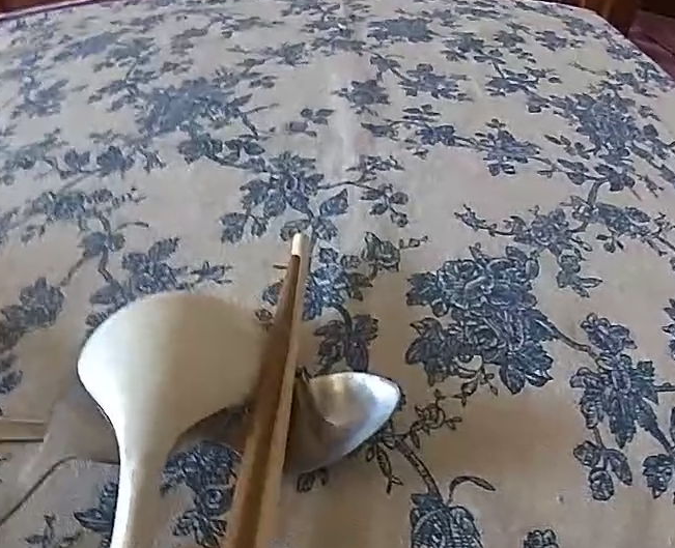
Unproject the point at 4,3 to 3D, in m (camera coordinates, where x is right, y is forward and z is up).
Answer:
(-0.646, 1.129, 0.609)

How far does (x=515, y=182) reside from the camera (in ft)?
0.885

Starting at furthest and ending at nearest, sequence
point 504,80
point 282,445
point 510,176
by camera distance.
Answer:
point 504,80 → point 510,176 → point 282,445

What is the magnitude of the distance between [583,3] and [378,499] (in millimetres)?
779

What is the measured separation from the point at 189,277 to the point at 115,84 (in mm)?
213

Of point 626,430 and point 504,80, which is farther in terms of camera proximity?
point 504,80

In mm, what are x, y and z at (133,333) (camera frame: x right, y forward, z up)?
(-51, 154, -14)

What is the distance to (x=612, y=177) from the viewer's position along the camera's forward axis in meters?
0.279

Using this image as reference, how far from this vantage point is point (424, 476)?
154mm

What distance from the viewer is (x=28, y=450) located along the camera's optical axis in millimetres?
156

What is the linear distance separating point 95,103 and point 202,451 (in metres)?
0.262

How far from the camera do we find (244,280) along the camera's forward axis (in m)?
0.214

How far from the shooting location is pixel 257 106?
0.330m

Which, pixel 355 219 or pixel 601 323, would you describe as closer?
pixel 601 323

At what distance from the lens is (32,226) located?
245 mm

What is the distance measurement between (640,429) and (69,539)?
15.9 centimetres

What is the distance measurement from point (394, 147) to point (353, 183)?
4.1 cm

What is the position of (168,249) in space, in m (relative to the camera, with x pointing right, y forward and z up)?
(-0.061, 0.229, 0.010)

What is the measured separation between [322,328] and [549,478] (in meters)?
0.081

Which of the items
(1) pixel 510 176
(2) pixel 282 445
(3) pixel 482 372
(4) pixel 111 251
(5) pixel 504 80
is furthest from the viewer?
(5) pixel 504 80

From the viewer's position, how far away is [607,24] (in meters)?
0.523

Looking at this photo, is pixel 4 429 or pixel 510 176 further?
pixel 510 176

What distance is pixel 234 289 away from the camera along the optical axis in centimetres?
21.0
